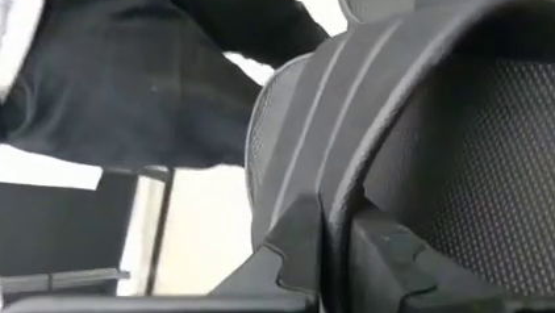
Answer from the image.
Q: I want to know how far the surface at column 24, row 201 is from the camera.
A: About 77.4 inches
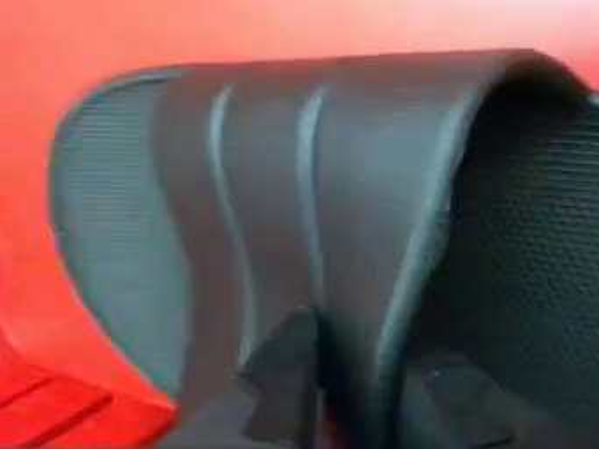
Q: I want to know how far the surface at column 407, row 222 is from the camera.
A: About 3.2 inches
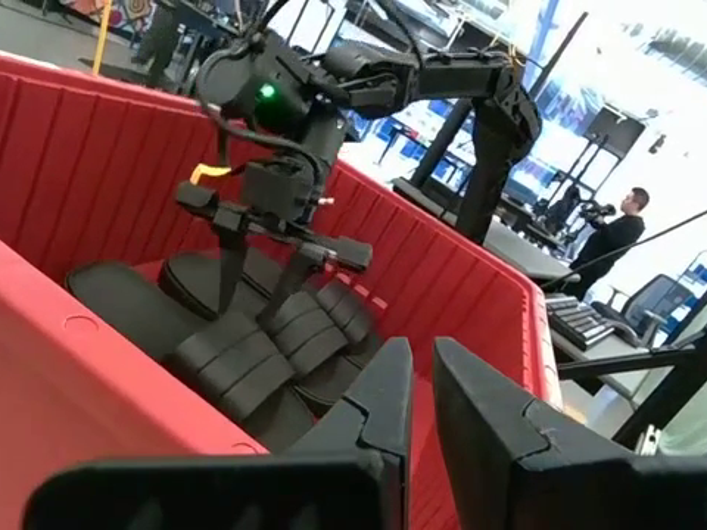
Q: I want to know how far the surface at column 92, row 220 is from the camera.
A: About 17.9 inches
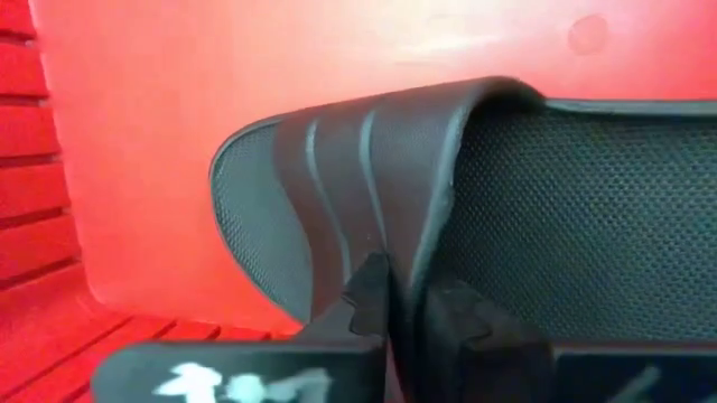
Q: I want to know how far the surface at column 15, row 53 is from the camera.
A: About 7.3 inches
